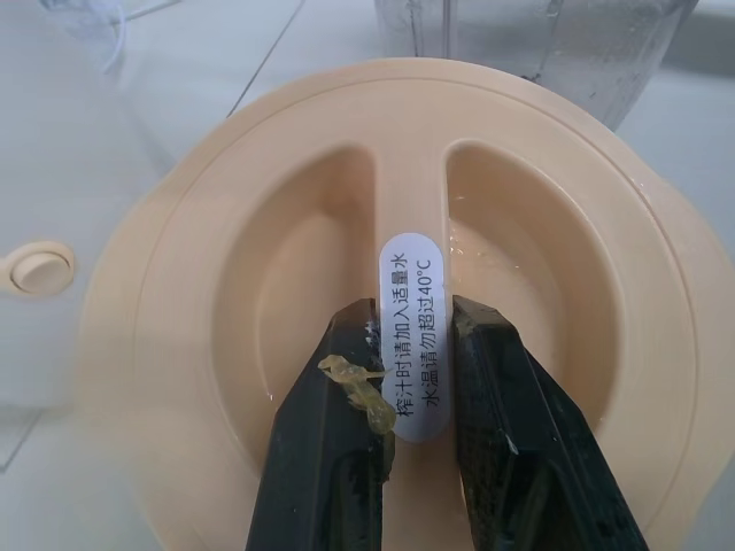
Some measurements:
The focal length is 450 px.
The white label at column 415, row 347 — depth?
Looks like 89 millimetres.
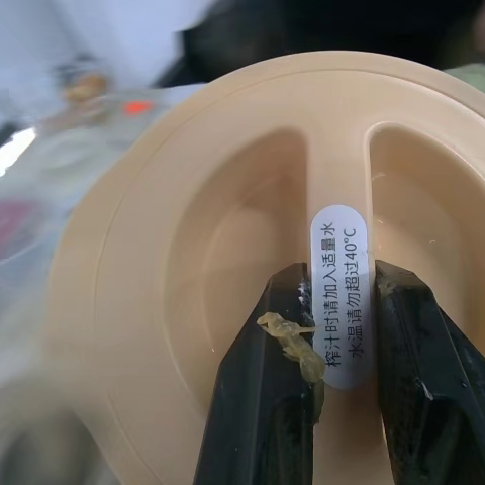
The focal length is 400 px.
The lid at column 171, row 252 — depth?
Looks like 106 millimetres.
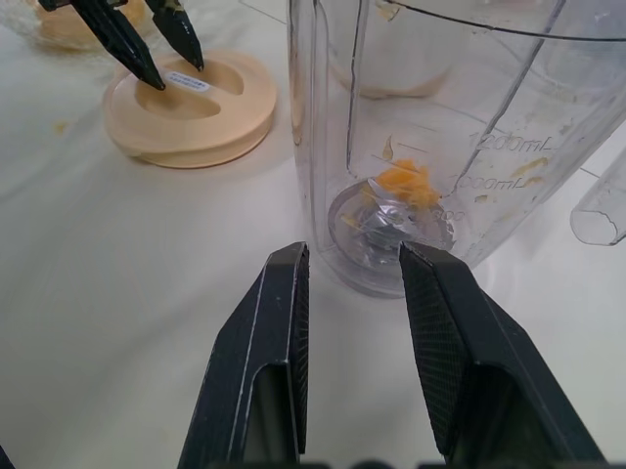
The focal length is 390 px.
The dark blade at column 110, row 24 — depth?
Looks like 245 millimetres.
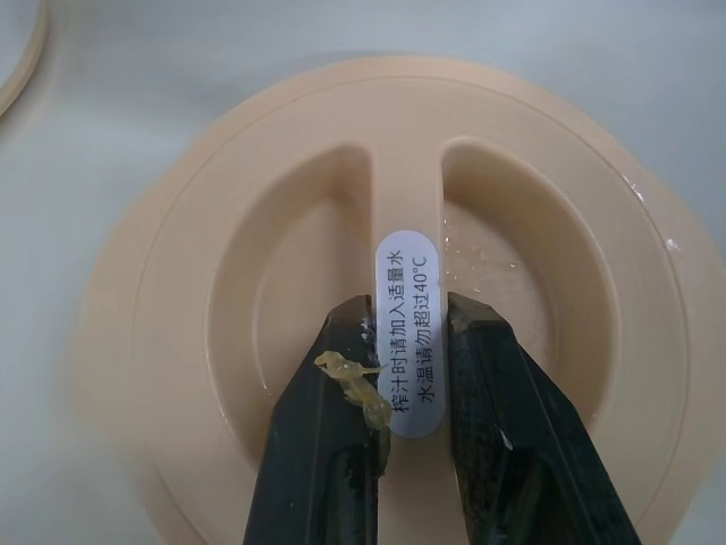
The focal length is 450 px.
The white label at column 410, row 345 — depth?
Looks like 86 millimetres.
